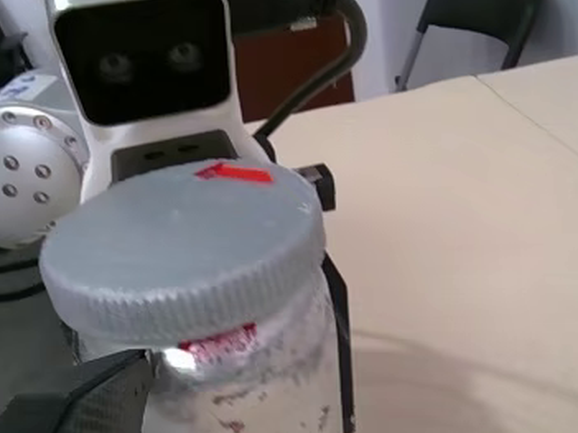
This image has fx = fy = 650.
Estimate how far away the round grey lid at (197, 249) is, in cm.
10.8
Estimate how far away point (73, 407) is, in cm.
7.3
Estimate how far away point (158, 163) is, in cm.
17.7
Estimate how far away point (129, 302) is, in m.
0.10
